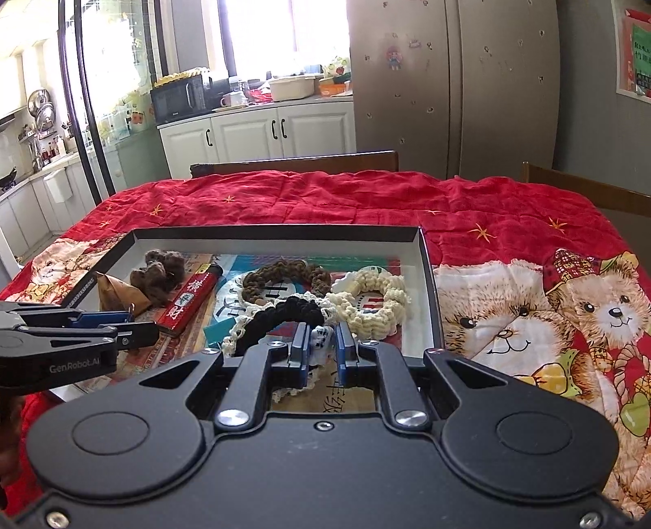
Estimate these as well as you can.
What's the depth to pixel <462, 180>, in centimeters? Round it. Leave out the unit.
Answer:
43
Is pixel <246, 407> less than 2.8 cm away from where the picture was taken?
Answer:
No.
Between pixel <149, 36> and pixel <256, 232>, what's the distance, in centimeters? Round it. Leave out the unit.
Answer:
238
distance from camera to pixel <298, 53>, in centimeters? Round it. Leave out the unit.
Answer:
174
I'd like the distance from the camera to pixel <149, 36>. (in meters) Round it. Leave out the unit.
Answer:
1.53
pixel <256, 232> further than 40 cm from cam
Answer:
No.
